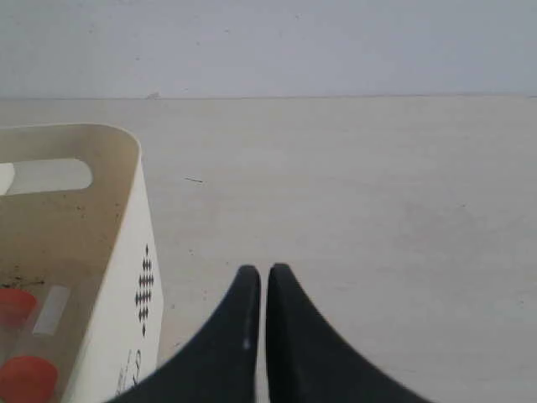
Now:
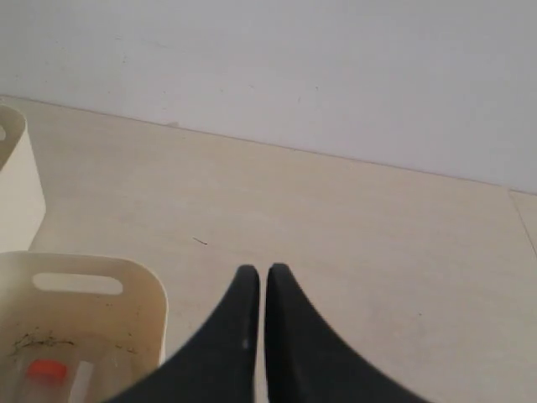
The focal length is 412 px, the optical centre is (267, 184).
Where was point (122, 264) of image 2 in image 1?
[84, 129]
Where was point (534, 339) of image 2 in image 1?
out of view
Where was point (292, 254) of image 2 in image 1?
[300, 179]
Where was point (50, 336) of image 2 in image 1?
[17, 275]
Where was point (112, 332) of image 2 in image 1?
[92, 259]
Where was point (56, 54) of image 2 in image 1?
[21, 36]
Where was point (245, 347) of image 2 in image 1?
on the gripper
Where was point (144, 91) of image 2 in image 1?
[118, 61]
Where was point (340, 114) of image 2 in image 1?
[327, 45]
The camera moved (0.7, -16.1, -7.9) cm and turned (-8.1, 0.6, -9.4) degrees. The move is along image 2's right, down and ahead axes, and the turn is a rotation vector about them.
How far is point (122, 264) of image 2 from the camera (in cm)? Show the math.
Match in image 1: (84, 129)
Lens distortion: small
With the camera's turn undone = (84, 129) rotated by (8.1, -0.6, 9.4) degrees = (89, 37)
Disparity in y = 37 − 264 = -227 px
Pixels from centre = 37 − 184 = -147 px
Depth = (focal length × move down − pixels from centre × move ahead) / disparity = (412 × (-16.1) − (-147) × (-7.9)) / (-227) = (-6633.2 − 1161.3) / (-227) = -7794.5 / (-227) = 34.3 cm
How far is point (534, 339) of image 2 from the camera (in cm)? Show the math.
Match in image 1: out of view, so can't triangulate
Depth ≈ 49.9 cm
